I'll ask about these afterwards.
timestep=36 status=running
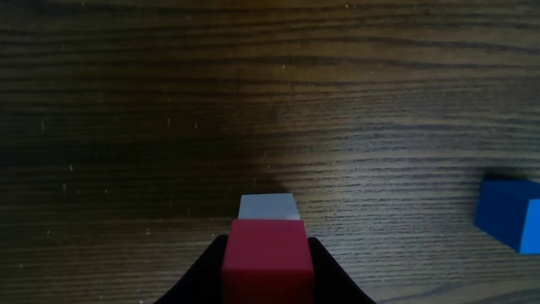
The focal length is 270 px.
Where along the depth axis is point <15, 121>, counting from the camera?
approximately 0.129 meters

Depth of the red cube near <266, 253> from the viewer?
approximately 0.081 meters

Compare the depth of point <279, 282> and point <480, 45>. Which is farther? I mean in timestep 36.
point <480, 45>

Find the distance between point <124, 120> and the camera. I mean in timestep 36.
approximately 0.130 meters

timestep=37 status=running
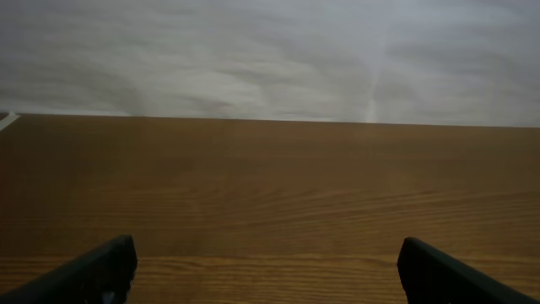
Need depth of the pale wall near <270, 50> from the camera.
approximately 0.572 meters

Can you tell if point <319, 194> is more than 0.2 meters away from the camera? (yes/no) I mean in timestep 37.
yes

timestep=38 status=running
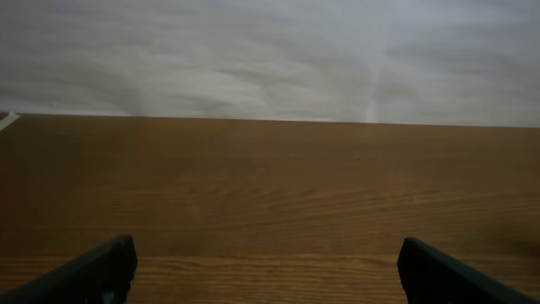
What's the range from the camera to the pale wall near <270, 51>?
approximately 0.573 meters

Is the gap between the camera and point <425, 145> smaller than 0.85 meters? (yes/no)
yes

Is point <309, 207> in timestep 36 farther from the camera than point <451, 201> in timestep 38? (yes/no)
no

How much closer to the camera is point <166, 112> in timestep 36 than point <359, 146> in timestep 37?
0.420 meters

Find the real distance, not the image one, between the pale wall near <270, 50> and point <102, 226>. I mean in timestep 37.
approximately 0.439 meters

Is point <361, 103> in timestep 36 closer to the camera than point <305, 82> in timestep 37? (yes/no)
yes

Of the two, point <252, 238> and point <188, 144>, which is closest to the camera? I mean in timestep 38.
point <252, 238>

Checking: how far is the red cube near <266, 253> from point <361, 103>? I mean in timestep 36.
approximately 0.087 meters

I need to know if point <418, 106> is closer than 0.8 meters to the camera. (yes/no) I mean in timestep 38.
yes

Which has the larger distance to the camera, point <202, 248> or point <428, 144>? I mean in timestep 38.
point <428, 144>

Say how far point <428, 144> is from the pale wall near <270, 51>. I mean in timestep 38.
approximately 0.385 meters

